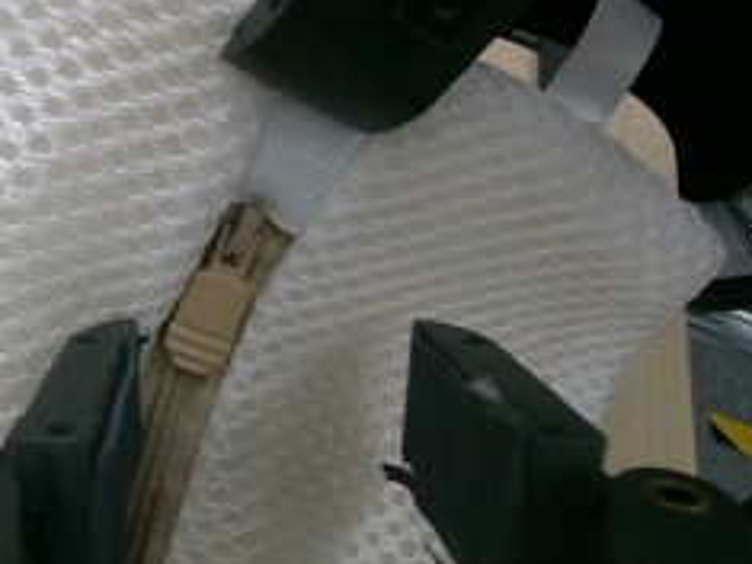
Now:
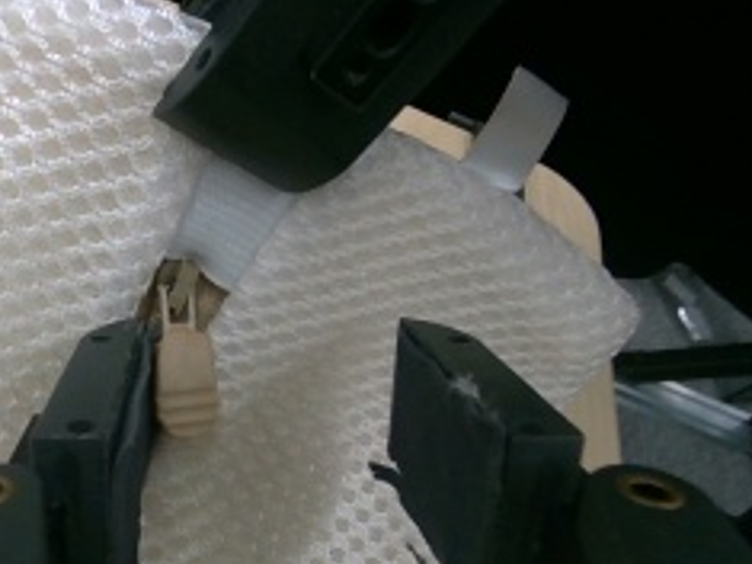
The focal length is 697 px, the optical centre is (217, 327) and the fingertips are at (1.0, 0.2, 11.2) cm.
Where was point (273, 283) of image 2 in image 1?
[341, 228]
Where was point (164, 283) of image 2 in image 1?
[228, 225]
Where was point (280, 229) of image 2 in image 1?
[351, 170]
